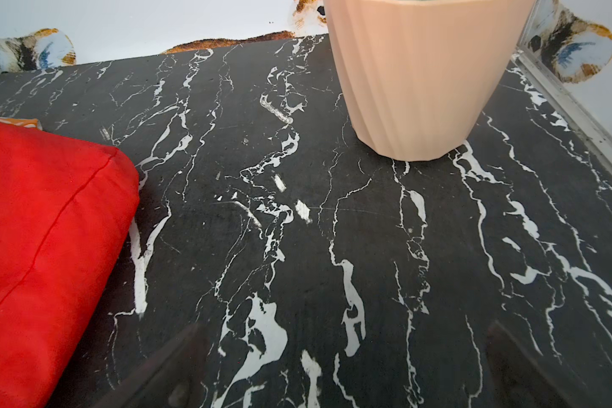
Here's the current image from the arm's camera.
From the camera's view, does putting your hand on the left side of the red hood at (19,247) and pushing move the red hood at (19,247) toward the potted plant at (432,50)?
yes
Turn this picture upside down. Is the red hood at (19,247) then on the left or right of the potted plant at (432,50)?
right
